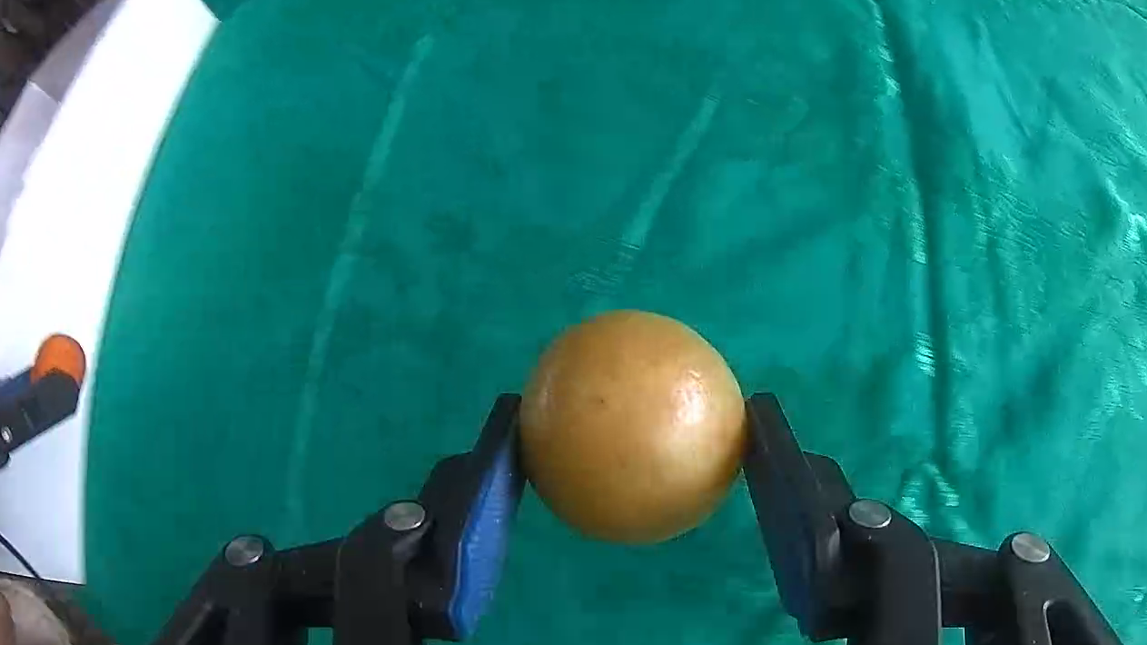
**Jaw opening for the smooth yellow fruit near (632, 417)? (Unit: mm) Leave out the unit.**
43

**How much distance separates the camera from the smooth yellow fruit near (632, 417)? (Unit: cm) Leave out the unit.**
9.6

